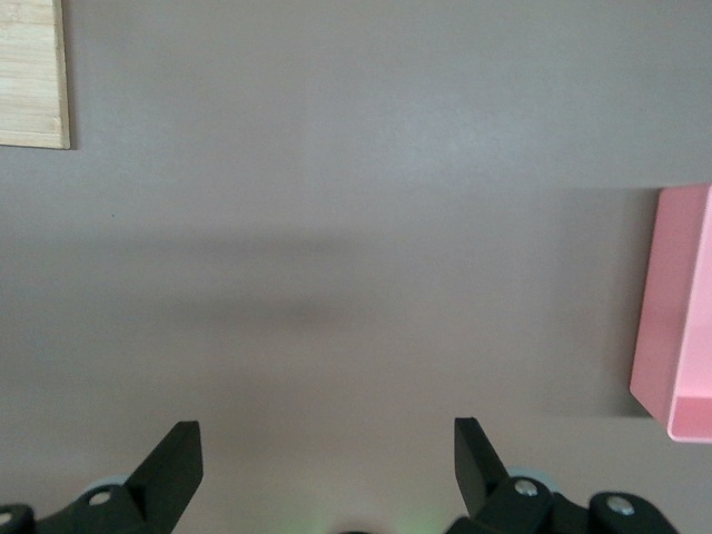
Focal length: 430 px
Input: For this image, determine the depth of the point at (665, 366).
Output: Estimated at 541 mm.
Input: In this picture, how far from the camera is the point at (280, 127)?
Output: 576 mm, roughly.
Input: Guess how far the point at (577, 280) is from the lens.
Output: Close to 601 mm.
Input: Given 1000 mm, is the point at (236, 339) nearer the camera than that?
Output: yes
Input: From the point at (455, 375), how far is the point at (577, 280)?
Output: 219 mm
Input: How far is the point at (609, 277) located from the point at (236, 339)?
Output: It's about 540 mm.
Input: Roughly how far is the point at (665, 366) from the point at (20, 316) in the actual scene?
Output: It's about 904 mm.
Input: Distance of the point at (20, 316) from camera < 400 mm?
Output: no
